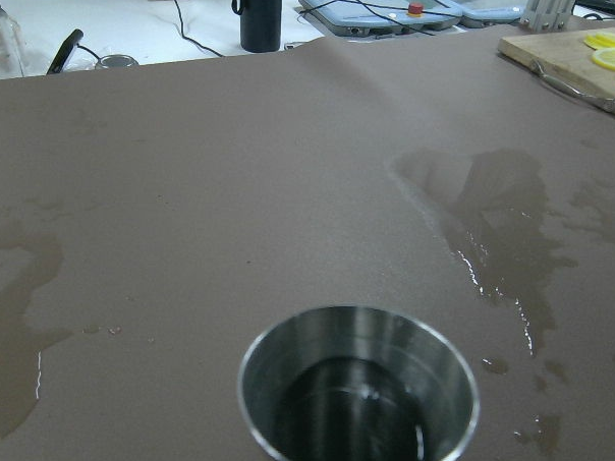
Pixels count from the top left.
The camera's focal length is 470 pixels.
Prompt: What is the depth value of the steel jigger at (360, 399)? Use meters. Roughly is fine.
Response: I'd estimate 0.22 m.

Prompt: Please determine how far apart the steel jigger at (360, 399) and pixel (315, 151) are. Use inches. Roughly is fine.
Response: Best guess: 9 in.

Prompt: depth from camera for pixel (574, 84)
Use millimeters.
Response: 523 mm or so.

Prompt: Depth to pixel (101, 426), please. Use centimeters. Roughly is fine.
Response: Depth: 21 cm.

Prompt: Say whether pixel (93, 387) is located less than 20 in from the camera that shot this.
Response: yes

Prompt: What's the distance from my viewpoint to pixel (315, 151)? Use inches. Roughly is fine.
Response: Somewhere near 16 in.

